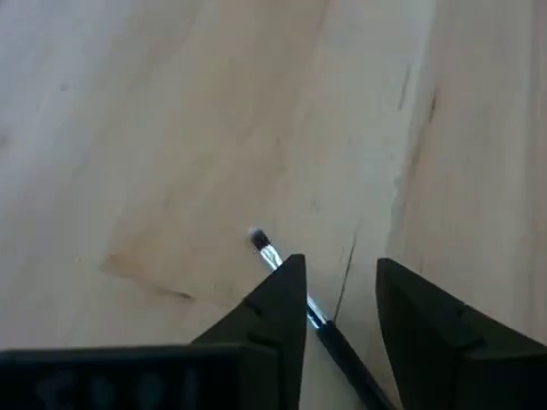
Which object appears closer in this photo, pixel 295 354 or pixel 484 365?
pixel 484 365

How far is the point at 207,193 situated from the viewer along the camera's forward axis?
0.13 meters

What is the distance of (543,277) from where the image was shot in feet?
0.38

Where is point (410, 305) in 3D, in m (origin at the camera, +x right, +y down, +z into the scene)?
(0.029, 0.021, 0.074)

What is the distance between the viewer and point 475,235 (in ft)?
0.40

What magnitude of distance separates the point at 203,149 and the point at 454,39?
0.386 feet

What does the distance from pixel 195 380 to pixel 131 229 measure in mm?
101

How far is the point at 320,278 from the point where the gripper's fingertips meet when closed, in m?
0.01

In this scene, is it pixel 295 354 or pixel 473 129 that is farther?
pixel 473 129

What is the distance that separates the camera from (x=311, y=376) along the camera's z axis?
11.0 centimetres

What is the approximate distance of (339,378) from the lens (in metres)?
0.11

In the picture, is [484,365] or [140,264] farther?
[140,264]

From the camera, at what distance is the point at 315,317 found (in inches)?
4.50

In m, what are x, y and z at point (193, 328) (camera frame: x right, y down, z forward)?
(-0.025, 0.038, 0.117)

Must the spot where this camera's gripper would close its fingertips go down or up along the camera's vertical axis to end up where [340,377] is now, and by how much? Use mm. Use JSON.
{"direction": "down", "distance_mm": 32}

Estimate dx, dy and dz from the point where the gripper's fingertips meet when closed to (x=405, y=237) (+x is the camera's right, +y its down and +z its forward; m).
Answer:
(0.024, -0.009, 0.015)

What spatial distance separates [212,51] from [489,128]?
0.12 m

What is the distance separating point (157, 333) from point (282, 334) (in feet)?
0.22

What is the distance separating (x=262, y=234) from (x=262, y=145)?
35mm

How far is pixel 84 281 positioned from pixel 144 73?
0.274 ft

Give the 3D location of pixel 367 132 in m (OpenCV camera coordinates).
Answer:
(0.036, -0.028, 0.139)

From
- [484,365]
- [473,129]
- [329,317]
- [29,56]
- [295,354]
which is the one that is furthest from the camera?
[29,56]

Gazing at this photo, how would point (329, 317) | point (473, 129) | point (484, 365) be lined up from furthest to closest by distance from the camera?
point (473, 129) → point (329, 317) → point (484, 365)

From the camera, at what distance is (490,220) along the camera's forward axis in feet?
0.41

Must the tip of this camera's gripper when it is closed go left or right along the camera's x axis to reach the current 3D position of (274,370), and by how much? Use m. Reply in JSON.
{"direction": "left", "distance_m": 0.021}

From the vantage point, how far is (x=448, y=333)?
0.06 m

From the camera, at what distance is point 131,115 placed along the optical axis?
14.7cm
